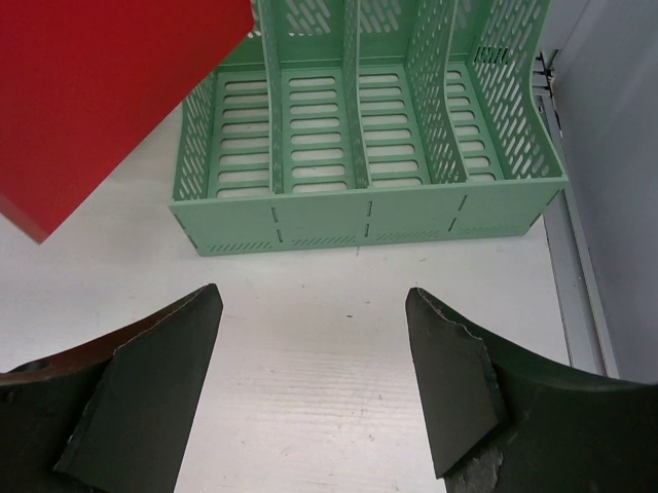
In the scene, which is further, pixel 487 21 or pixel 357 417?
pixel 487 21

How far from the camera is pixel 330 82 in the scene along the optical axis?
1.630 feet

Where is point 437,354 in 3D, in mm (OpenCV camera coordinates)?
(30, 28, 110)

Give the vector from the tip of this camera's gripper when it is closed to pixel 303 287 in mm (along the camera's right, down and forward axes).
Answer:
(-17, 16, 226)

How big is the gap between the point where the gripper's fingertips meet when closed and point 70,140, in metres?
0.18

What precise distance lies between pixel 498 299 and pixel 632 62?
0.28 meters

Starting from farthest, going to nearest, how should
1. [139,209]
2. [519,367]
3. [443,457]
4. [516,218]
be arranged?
[139,209], [516,218], [443,457], [519,367]

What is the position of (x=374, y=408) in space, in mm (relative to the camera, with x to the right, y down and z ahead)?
(37, 126, 324)

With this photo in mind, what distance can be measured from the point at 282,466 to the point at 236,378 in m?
0.08

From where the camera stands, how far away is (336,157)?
442 mm

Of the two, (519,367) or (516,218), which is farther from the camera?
(516,218)

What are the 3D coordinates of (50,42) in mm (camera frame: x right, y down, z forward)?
(-141, -107, 202)

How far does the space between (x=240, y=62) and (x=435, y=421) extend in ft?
1.62

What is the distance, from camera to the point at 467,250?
390 mm

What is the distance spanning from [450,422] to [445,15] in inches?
14.07

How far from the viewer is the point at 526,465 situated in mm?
65

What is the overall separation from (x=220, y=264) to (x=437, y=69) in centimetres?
27.7

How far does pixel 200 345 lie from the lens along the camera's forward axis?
0.13 meters

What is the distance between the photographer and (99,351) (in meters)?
0.09

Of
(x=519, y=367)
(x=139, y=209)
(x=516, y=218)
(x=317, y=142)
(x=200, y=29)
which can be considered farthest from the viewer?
(x=317, y=142)

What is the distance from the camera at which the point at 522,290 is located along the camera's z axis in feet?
1.21

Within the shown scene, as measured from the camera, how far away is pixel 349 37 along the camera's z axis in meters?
0.41

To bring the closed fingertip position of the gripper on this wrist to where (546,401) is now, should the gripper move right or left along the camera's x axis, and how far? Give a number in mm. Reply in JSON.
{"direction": "right", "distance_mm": 37}

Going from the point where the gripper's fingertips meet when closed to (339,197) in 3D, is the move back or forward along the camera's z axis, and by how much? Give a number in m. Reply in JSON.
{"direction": "forward", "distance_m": 0.172}

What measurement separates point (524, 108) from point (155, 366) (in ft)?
1.26

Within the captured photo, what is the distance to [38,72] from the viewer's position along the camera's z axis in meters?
0.20

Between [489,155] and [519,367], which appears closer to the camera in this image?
[519,367]
